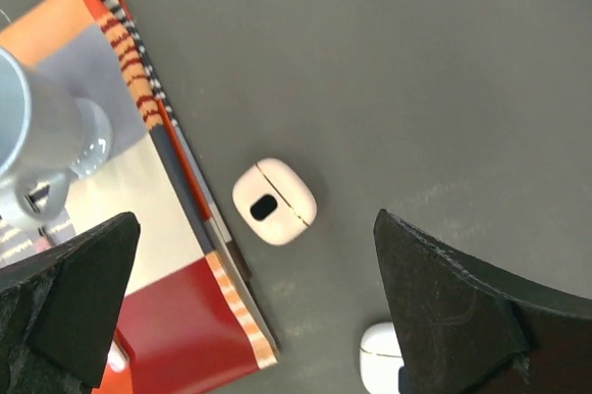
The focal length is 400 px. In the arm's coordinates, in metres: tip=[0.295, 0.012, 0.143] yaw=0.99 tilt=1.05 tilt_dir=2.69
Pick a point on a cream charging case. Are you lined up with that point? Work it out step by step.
Cream charging case: at (271, 198)
Where the gripper would land, going straight down: (295, 224)
Error right in the picture ≈ -0.015 m
Error up in the picture ≈ 0.015 m
Picture right, in the arm's axes = (cos(yaw), sin(yaw)) = (cos(0.99), sin(0.99)) = (0.549, 0.836)
Picture up, in the arm's axes = (-sin(yaw), cos(yaw)) = (-0.836, 0.549)
Move = error right · picture right + error up · picture up = -0.015 · (0.549, 0.836) + 0.015 · (-0.836, 0.549) = (-0.021, -0.004) m
Goal = tip + move = (0.295, 0.012) + (-0.021, -0.004) = (0.274, 0.008) m
Length of the move = √((-0.021)² + (-0.004)²) = 0.021 m
Lined up (within 0.02 m)? 0.021 ≥ 0.02, so no
